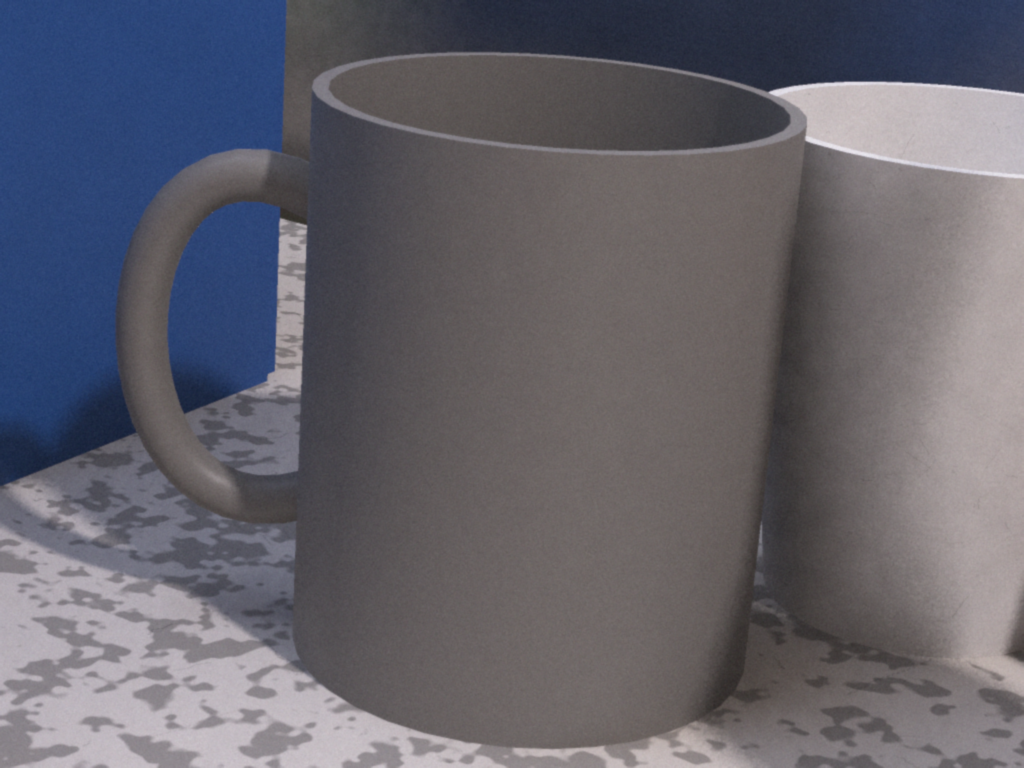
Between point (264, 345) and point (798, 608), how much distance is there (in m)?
0.180

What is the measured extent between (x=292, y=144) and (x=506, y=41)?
10.8 centimetres

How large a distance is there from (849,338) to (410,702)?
11.0 cm

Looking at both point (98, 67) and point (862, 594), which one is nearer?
point (862, 594)

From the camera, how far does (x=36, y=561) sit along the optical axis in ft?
1.426

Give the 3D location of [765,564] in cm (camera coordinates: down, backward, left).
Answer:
(3.9, -44.5, -5.5)

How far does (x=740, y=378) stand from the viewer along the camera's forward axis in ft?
1.205

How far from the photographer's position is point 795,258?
40.4cm

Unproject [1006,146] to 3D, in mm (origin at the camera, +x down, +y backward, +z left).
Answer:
(-53, -456, -110)

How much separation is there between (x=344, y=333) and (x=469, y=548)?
1.74 inches

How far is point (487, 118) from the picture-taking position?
1.387 ft

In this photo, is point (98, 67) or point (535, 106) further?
point (98, 67)

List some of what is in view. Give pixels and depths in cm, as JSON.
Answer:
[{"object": "mug", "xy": [510, 385], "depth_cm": 35.1}]

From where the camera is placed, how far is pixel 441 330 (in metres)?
0.351

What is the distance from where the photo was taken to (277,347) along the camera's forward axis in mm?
580

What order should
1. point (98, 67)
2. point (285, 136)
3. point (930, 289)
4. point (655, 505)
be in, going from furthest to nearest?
point (285, 136) > point (98, 67) > point (930, 289) > point (655, 505)

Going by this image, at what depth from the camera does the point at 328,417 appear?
1.231ft

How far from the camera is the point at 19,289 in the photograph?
46.3 cm
